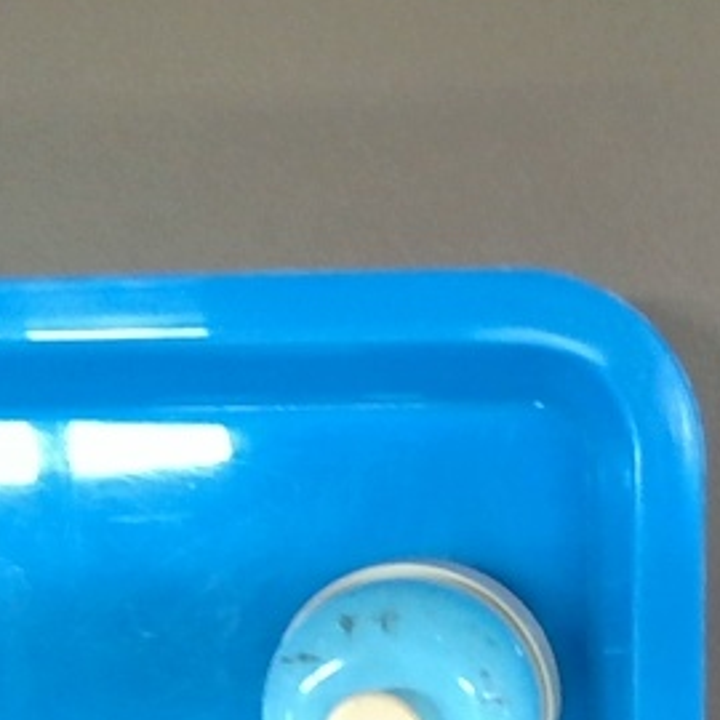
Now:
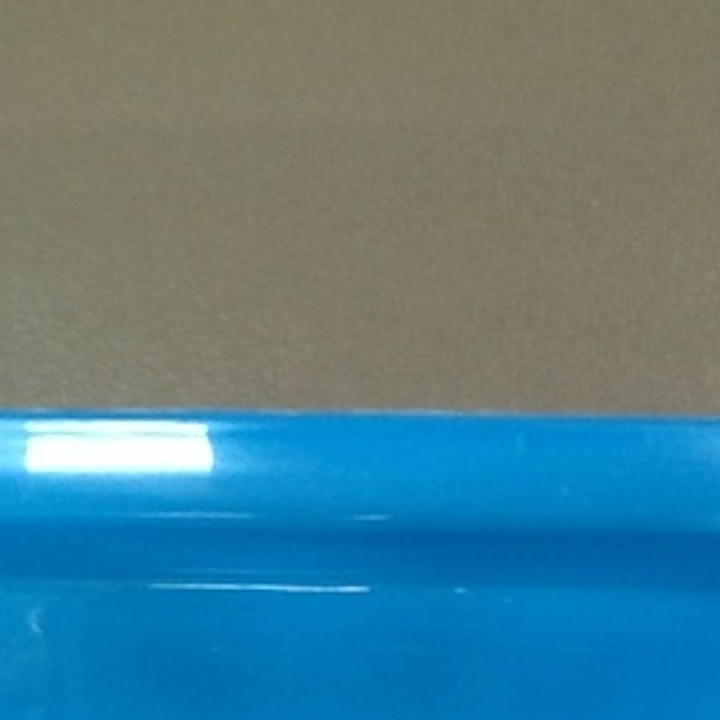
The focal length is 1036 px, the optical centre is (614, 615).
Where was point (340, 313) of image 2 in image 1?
[243, 220]
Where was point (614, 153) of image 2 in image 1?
[423, 104]
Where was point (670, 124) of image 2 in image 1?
[460, 83]
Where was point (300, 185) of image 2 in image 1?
[213, 133]
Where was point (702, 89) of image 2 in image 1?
[480, 58]
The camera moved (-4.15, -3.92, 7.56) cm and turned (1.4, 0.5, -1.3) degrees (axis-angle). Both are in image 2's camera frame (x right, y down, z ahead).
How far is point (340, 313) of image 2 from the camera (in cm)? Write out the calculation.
Match in image 1: (243, 220)
Lens distortion: small
Without the rotation = (243, 220) rotated by (-1.4, -0.5, 1.3) degrees = (245, 239)
Disparity in x = 245 − 340 = -95 px
Pixels from centre = 245 − 614 = -369 px
Depth = (focal length × move right − pixels from centre × move ahead) ÷ disparity = (1036 × (-4.15) − (-369) × 7.56) ÷ (-95) = (-4299.4 − (-2789.64)) ÷ (-95) = -1509.76 ÷ (-95) = 15.9 cm
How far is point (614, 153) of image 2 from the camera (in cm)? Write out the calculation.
Match in image 1: (423, 104)
Lens distortion: small
Without the rotation = (423, 104) rotated by (-1.4, -0.5, 1.3) degrees = (427, 130)
Disparity in x = 427 − 614 = -187 px
Pixels from centre = 427 − 614 = -187 px
Depth = (focal length × move right − pixels from centre × move ahead) ÷ disparity = (1036 × (-4.15) − (-187) × 7.56) ÷ (-187) = (-4299.4 − (-1413.72)) ÷ (-187) = -2885.68 ÷ (-187) = 15.4 cm
